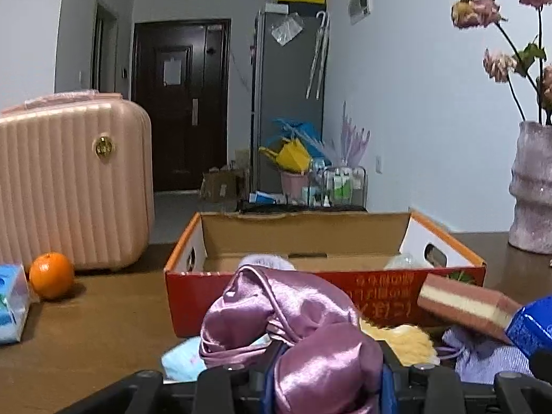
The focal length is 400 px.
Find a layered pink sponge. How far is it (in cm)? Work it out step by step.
Position in the image: (465, 306)
Endpoints: (461, 325), (476, 286)
Apparent size = √((476 − 461)² + (325 − 286)²) = 42 px
Real size ≈ 3.5 cm
Depth = focal length × real size / apparent size = 400 × 3.5 / 42 = 33.3 cm
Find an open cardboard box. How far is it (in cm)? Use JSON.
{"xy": [327, 237], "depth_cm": 59.7}
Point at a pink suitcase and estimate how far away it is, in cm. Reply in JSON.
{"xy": [57, 184], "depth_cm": 42.9}
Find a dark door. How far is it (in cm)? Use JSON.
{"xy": [182, 105], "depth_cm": 426.5}
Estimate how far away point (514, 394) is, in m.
0.084
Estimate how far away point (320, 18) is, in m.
2.754
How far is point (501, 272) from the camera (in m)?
0.575
